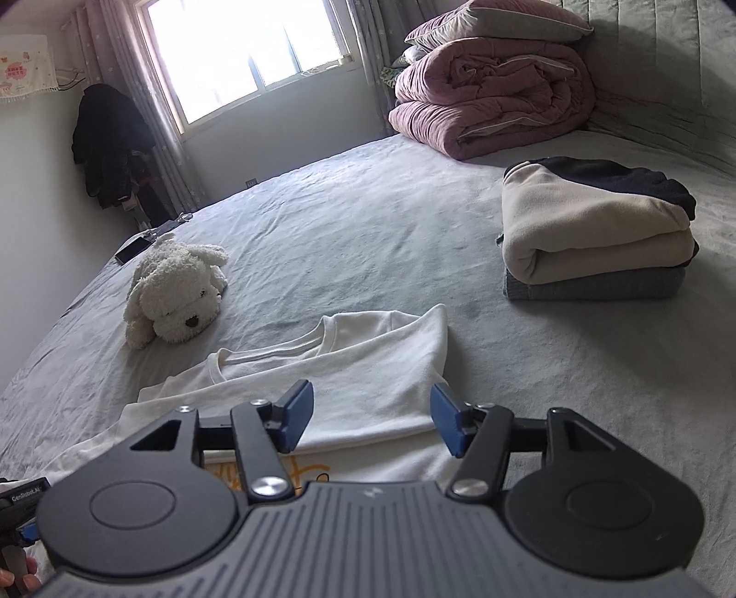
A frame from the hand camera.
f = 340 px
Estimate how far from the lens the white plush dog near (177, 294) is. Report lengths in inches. 17.2 inches
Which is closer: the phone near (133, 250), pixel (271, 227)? pixel (271, 227)
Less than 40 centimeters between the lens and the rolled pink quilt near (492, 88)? no
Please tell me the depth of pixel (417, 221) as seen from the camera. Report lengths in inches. 21.3 inches
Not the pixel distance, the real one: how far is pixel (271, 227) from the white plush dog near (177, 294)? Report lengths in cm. 36.5 centimeters
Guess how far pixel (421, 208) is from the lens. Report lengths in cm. 57.9 centimeters
